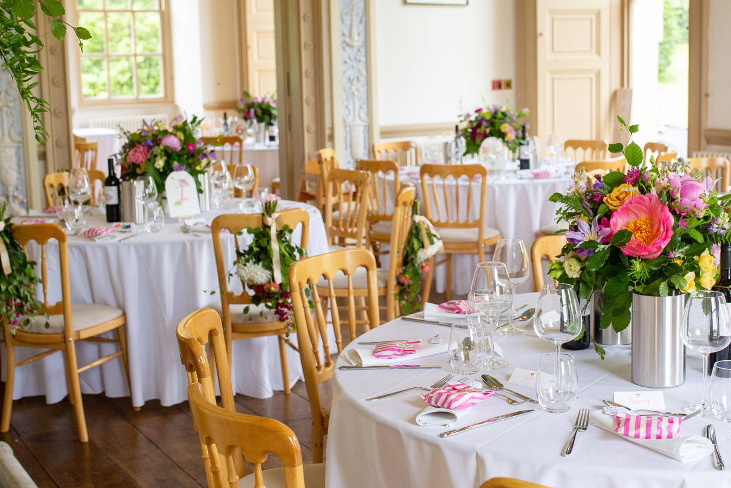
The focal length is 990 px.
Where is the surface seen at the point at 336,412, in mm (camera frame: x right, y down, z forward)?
(-69, 400, 2361)

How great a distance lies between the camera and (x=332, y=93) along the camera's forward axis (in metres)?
8.32

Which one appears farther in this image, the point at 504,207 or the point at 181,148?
the point at 504,207

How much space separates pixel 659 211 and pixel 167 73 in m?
10.5

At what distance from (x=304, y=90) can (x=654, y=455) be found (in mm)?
6775

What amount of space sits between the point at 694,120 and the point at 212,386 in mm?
6447

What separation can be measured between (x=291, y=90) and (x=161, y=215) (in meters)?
3.61

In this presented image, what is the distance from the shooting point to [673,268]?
227cm

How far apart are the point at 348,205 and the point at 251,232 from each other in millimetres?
2497

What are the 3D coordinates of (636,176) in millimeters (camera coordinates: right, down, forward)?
(641, -159, 2306)

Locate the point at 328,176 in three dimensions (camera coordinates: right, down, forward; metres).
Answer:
(-0.23, -0.42, 6.20)

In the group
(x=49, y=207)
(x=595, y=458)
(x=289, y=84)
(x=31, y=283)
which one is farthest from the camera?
(x=289, y=84)

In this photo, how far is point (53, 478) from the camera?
3962 mm

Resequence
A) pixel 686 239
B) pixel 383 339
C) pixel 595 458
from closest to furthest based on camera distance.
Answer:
pixel 595 458
pixel 686 239
pixel 383 339

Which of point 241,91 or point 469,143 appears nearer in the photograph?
point 469,143

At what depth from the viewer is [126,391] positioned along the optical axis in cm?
486

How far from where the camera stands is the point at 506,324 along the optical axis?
2.65 meters

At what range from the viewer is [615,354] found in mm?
2570

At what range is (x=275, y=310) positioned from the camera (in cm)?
427

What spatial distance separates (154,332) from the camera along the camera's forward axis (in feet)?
15.3

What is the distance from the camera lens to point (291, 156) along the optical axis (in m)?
8.58

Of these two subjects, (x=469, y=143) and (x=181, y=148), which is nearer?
(x=181, y=148)

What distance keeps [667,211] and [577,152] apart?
672 centimetres
